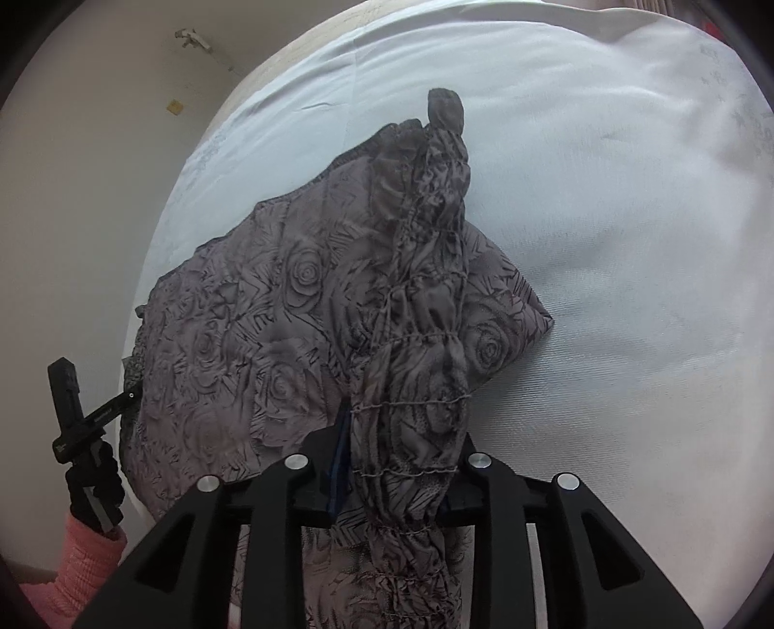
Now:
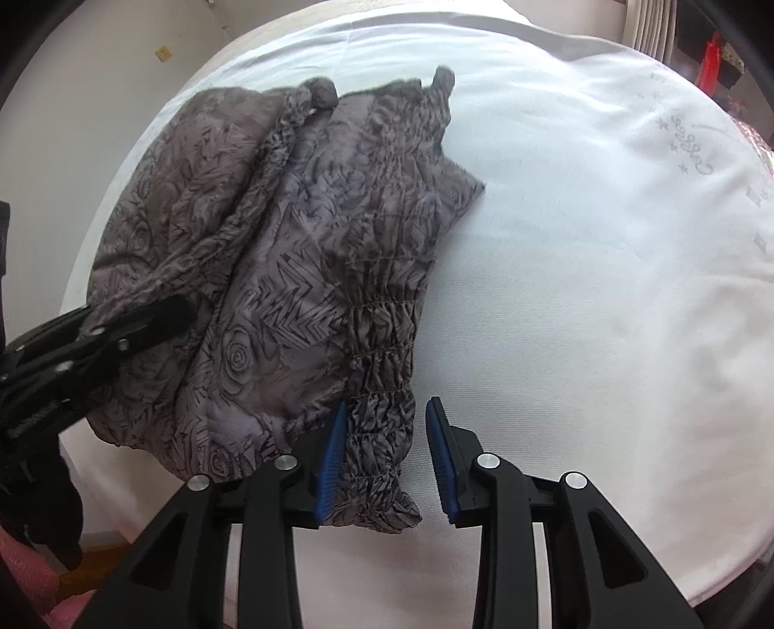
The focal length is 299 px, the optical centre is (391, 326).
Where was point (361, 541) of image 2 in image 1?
out of view
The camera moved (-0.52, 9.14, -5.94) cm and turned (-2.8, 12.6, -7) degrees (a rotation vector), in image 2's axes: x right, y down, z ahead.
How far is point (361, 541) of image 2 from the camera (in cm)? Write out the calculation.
Same point in image 1: out of view, so can't triangulate
Depth by eye: about 14.0 cm
